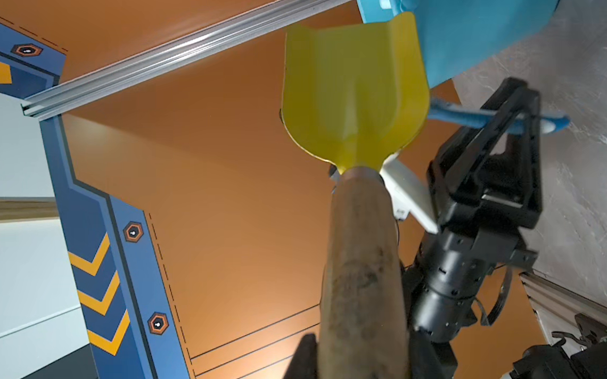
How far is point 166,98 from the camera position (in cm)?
91.4

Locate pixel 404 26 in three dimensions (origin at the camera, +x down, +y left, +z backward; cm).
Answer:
(-6.3, -4.2, -13.8)

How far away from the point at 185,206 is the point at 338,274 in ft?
2.793

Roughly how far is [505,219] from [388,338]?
20.5cm

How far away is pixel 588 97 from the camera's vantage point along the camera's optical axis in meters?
0.326

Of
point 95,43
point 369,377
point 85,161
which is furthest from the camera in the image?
point 85,161

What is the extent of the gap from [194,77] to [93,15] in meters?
0.227

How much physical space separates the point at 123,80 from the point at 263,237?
1.569 feet

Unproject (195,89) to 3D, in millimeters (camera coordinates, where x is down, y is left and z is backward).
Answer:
(-229, 251, -902)

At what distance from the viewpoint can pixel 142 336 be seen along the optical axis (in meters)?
0.902

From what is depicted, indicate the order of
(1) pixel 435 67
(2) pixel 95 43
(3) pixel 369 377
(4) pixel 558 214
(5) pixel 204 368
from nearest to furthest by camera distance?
(3) pixel 369 377 < (1) pixel 435 67 < (4) pixel 558 214 < (2) pixel 95 43 < (5) pixel 204 368

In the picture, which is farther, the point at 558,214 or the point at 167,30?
the point at 167,30

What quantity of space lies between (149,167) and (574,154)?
0.859m

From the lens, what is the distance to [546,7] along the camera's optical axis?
0.312 metres

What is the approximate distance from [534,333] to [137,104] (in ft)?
3.421

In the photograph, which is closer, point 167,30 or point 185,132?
point 167,30

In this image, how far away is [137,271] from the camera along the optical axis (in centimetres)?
90.8

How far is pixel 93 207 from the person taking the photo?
3.056 ft

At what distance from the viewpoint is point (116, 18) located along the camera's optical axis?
29.43 inches

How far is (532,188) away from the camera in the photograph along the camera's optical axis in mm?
224

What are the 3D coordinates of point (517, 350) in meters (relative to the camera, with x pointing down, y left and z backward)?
(0.332, -0.475, -0.759)

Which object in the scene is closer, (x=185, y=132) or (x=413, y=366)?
(x=413, y=366)

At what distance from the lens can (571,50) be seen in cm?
32.5
